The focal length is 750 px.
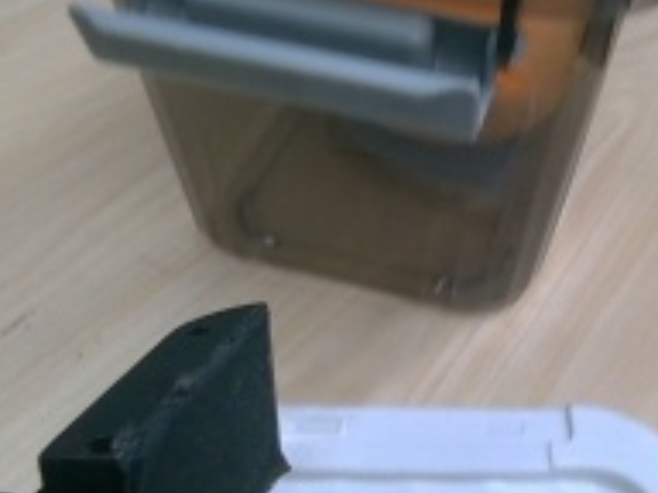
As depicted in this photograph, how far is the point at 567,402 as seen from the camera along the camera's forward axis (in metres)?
0.226

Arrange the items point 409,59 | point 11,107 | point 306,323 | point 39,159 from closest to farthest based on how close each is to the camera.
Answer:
point 409,59 < point 306,323 < point 39,159 < point 11,107

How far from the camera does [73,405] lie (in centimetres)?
23.7

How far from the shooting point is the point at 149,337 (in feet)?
0.836

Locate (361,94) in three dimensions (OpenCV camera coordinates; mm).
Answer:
(8, -32, 160)

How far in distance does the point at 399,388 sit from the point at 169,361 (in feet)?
0.514

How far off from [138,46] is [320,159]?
0.214ft

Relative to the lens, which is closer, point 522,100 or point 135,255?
point 522,100

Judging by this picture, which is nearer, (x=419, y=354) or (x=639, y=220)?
(x=419, y=354)

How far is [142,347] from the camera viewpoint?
0.826 ft

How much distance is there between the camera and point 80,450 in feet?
0.227

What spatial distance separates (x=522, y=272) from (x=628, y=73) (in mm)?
183

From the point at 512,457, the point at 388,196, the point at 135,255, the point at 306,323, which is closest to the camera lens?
the point at 512,457

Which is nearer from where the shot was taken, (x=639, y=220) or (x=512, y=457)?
(x=512, y=457)

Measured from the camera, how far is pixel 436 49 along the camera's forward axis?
0.169 meters

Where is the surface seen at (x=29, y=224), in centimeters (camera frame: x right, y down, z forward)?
(-10.5, -0.7, 29.7)

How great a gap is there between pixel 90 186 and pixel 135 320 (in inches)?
2.94

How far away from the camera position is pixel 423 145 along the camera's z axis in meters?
0.208

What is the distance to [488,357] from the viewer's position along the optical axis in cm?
24.1

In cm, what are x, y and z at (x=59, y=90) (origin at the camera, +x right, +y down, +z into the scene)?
(-11.3, -6.7, 36.1)

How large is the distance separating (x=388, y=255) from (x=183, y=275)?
0.074m

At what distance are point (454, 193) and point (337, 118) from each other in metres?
0.039

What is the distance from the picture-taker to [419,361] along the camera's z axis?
241mm
